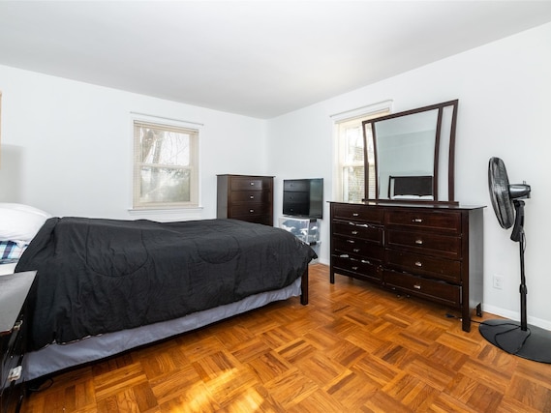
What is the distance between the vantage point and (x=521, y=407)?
1377mm

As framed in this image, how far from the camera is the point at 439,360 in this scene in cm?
177

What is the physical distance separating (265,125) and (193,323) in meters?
4.05

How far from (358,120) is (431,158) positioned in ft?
4.06

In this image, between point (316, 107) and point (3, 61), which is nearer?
point (3, 61)

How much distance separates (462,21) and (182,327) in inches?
124

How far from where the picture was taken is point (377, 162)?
3.21 m

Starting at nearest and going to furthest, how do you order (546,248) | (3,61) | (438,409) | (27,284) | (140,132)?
(27,284) → (438,409) → (546,248) → (3,61) → (140,132)

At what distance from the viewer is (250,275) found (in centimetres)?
219

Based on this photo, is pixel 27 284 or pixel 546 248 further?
pixel 546 248

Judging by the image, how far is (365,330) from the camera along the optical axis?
2.15 meters

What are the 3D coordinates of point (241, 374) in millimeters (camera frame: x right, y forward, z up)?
(-204, 1645, -1018)

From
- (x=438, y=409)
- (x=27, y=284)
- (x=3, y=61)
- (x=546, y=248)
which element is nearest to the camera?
(x=27, y=284)

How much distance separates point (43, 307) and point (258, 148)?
416cm

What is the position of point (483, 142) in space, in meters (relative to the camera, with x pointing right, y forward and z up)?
(1.92, 2.48, 0.59)

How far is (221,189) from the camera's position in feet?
14.8

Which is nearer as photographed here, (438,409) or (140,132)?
(438,409)

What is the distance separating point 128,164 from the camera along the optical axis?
380cm

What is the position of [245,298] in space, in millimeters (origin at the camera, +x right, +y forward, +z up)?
(-245, 2226, -752)

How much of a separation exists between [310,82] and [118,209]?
3045mm

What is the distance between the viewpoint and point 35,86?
3.19m

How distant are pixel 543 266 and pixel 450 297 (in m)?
0.78

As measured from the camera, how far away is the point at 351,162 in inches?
150
